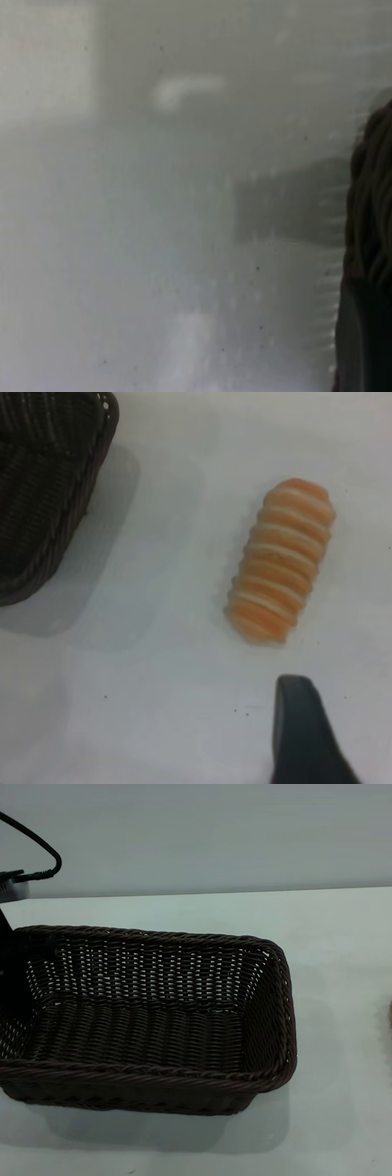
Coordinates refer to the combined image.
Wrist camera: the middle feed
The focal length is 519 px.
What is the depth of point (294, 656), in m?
0.428
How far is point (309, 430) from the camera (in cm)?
50.2
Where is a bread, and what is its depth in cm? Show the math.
Pixel: (281, 572)
Opposite edges: (251, 642), (308, 482)
Size in pixels = sqrt((308 - 251)**2 + (642 - 482)**2) = 170 px
True size ~ 14.6 cm
Distance = focal length * true size / size in pixels = 519 * 14.6 / 170 = 44.6 cm
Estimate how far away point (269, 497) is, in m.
0.442
